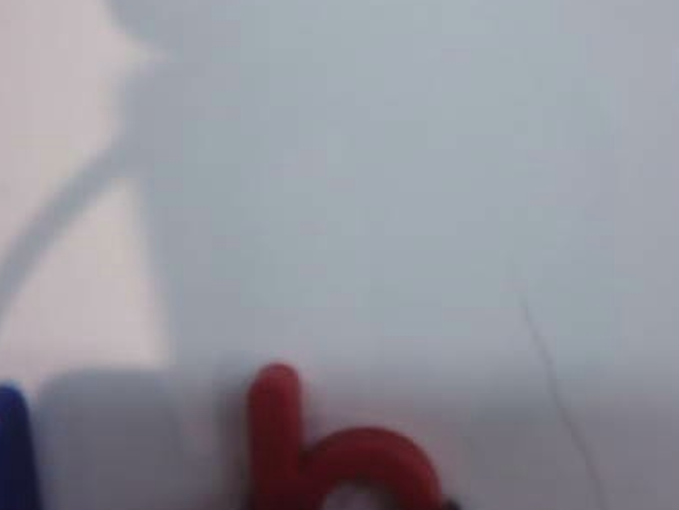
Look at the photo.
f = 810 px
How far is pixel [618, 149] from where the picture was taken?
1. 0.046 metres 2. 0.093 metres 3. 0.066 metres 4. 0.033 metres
2
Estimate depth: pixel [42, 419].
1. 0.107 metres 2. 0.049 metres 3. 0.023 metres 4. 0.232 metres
1
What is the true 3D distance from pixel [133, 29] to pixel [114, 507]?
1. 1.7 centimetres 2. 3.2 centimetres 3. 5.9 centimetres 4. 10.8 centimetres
3
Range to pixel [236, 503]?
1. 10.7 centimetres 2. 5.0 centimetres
1
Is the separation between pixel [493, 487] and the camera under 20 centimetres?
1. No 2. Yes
2
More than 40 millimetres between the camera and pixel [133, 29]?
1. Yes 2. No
1
